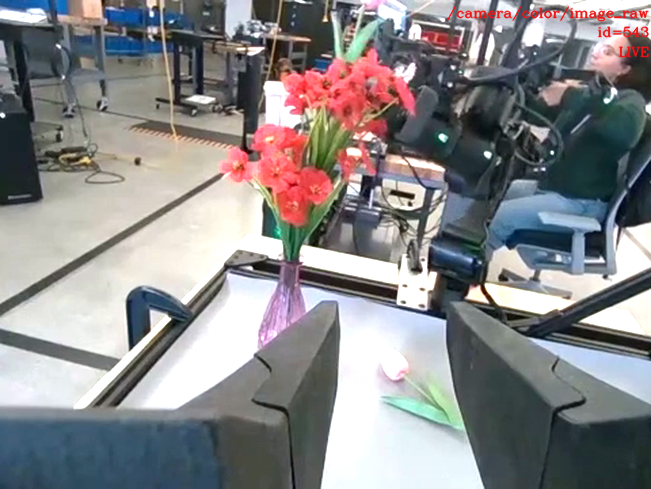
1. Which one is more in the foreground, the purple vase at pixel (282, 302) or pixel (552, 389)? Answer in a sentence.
The nearer to the camera, of the purple vase at pixel (282, 302) and pixel (552, 389), is pixel (552, 389).
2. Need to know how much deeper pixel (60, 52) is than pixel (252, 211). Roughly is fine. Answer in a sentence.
Seen from the camera, pixel (60, 52) lies further off than pixel (252, 211) by about 2ft.
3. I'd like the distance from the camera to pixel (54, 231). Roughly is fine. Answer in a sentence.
The camera sees pixel (54, 231) at a depth of 9ft.
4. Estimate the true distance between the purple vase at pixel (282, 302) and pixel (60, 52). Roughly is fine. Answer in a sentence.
As the crow flies, the purple vase at pixel (282, 302) to pixel (60, 52) is 14ft.
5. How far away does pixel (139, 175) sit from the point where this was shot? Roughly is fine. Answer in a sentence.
The camera is separated from pixel (139, 175) by 12ft.
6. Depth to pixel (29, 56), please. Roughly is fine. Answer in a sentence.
Measured from the camera, pixel (29, 56) is 13ft away.
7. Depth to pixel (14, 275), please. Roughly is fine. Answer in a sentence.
Along the camera's viewing axis, pixel (14, 275) is 7ft out.
